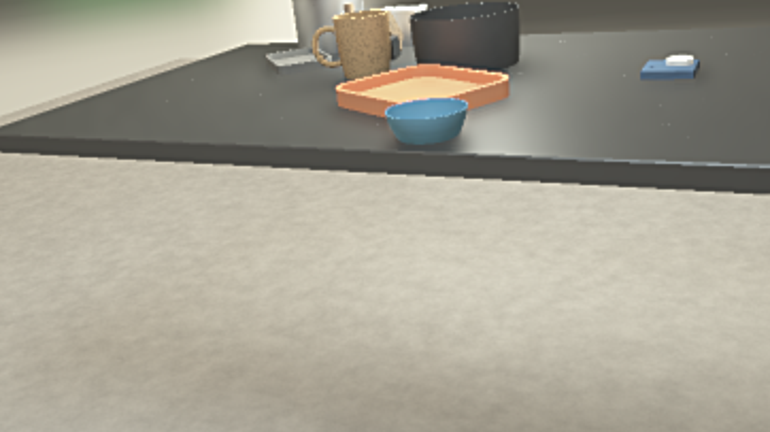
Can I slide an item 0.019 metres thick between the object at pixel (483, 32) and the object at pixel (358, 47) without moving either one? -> Yes
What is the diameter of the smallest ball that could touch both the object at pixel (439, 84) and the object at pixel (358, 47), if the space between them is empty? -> 0.080 metres
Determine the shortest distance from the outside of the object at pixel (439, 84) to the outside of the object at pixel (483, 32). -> 0.027 metres
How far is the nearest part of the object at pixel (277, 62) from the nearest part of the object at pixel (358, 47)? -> 0.087 metres
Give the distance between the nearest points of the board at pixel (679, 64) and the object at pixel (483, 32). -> 0.220 metres
